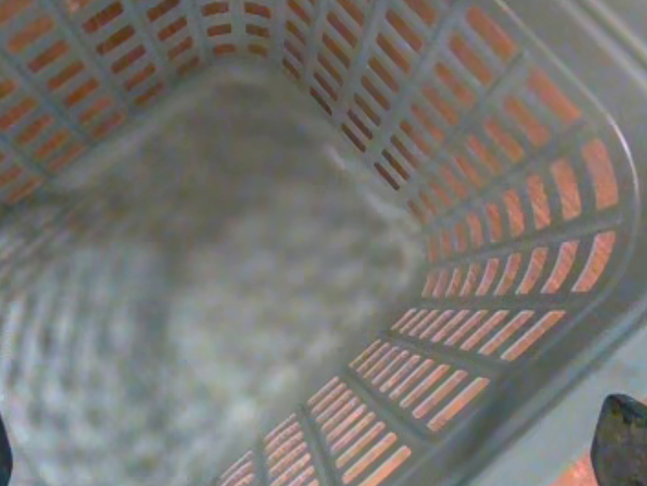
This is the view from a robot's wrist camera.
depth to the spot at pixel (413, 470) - 183 mm
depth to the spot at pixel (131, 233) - 421 mm
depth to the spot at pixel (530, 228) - 279 mm
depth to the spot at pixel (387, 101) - 345 mm
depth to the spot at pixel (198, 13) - 374 mm
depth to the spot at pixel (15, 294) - 409 mm
